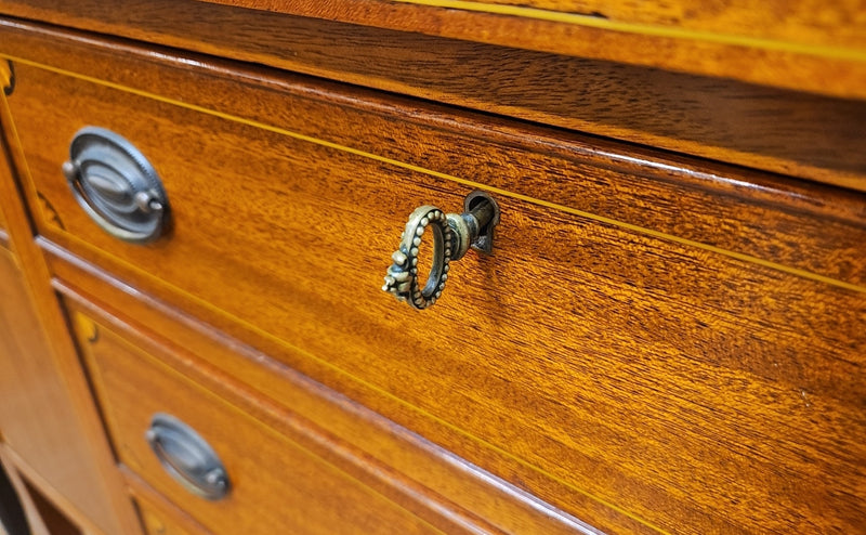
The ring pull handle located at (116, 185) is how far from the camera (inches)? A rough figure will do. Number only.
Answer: 19
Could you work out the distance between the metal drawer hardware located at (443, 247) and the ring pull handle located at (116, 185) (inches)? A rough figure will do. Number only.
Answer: 9
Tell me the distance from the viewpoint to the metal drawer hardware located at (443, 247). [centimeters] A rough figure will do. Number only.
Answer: 33
